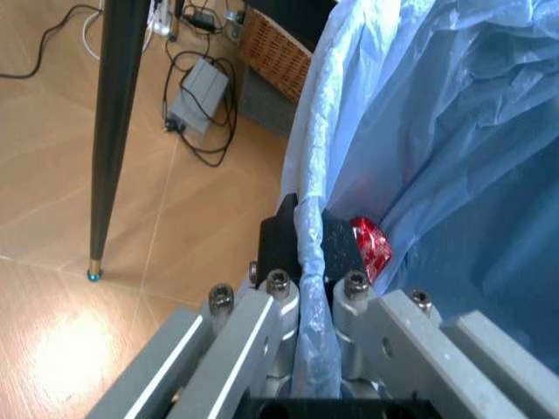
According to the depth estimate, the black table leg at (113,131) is forty-three centimetres from the camera.
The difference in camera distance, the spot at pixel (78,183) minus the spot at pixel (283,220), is sixty-nine centimetres.
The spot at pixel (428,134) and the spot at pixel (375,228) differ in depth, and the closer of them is the spot at pixel (428,134).
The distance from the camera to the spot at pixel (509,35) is seventeen centimetres.
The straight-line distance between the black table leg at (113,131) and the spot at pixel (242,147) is sixty-nine centimetres.
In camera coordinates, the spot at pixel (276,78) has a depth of one hundred nine centimetres.
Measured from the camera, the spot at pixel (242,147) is one hundred ten centimetres away.
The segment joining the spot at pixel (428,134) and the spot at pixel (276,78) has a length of ninety-six centimetres.
